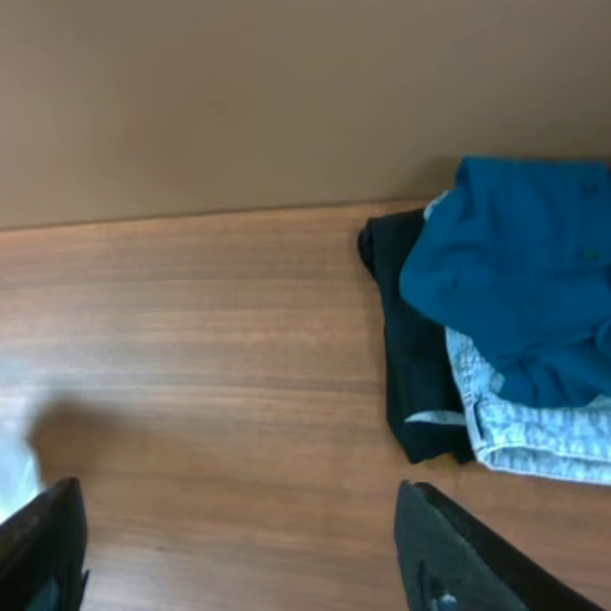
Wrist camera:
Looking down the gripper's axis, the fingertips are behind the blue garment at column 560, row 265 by 34.9 cm.
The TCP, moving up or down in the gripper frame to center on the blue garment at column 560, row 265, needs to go 8.5 cm down.
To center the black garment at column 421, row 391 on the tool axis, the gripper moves 15.1 cm right and 20.9 cm down.
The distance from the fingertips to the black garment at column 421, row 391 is 43.6 cm.
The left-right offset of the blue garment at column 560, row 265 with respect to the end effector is 24.9 cm right.
